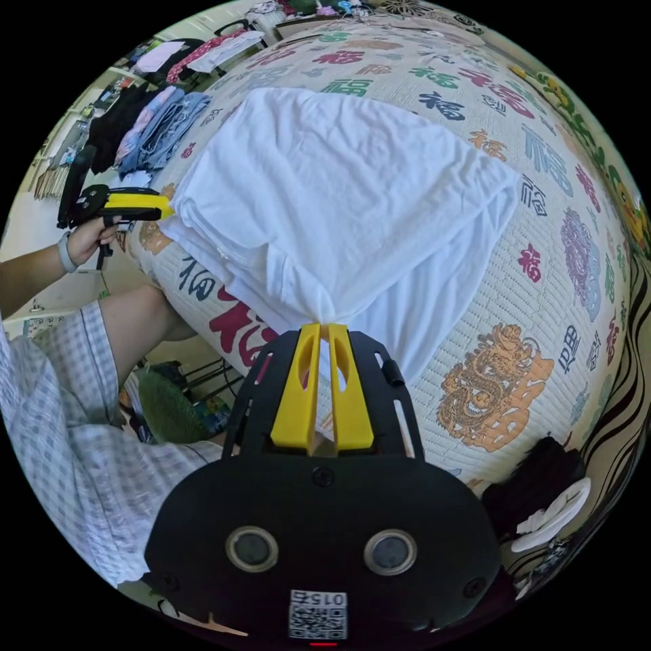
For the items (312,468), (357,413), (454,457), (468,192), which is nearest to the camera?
(312,468)

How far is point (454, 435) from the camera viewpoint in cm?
17.1

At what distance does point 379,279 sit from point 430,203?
3.86 inches

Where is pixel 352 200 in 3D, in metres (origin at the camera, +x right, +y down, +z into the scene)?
(0.026, -0.131, 0.165)

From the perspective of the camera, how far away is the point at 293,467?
0.152 ft

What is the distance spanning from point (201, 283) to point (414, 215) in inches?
10.68

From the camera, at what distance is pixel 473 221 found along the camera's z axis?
142mm

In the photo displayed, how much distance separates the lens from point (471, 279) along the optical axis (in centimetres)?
15.2

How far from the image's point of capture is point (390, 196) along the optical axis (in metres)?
0.15

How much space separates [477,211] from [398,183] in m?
0.09

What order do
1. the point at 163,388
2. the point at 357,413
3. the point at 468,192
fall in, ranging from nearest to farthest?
the point at 357,413, the point at 468,192, the point at 163,388

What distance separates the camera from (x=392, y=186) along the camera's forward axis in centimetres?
15.2

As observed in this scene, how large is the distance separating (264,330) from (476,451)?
1.003 ft

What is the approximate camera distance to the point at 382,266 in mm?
162

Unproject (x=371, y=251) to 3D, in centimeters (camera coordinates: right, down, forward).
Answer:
(4.1, -7.4, 16.6)

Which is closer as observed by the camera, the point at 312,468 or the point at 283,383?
the point at 312,468

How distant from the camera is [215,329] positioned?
0.762ft

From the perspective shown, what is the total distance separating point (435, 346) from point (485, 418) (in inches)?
4.61

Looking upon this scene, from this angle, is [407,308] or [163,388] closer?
[407,308]

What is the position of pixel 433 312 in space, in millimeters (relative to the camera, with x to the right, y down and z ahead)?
(100, -17, 163)

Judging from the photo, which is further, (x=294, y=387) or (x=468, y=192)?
(x=468, y=192)

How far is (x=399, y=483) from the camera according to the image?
0.136ft

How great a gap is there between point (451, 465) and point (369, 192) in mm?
333
